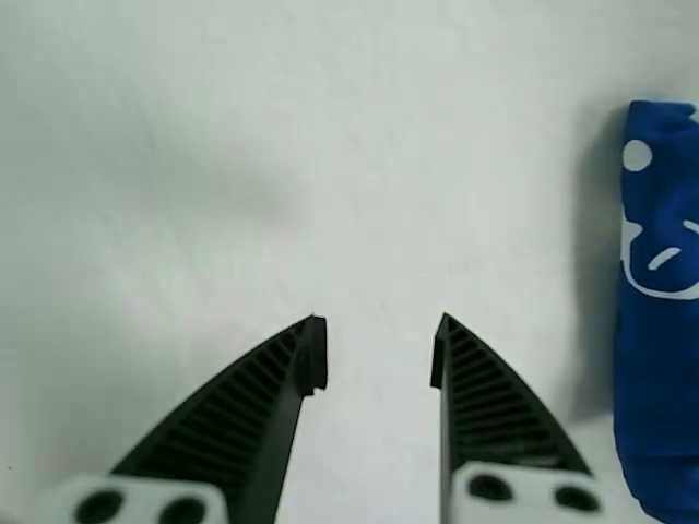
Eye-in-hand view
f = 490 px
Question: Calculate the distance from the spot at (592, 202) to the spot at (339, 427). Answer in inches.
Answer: about 5.2 in

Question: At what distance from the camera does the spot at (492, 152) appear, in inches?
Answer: about 6.7 in

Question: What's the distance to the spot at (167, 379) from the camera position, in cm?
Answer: about 20.3 cm

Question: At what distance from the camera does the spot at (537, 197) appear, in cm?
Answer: about 17.5 cm

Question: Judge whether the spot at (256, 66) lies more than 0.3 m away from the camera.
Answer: no

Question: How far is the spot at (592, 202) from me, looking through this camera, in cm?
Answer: about 17.5 cm

